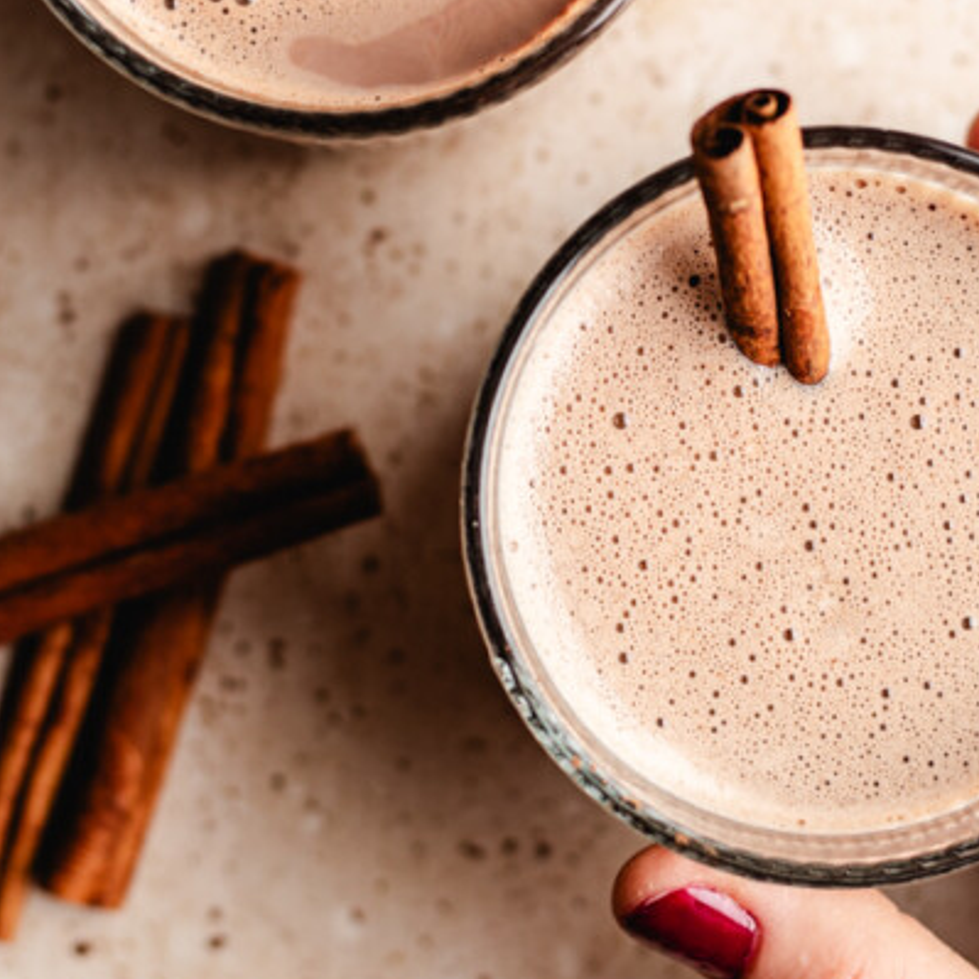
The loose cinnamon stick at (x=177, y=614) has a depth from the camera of 14.0 inches.
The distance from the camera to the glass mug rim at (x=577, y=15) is 12.3 inches.
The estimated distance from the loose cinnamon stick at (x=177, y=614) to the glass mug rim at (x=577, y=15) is 4.0 inches.
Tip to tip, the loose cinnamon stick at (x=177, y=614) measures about 3.5 inches.
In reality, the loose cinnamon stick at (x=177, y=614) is 0.4 inches wide.
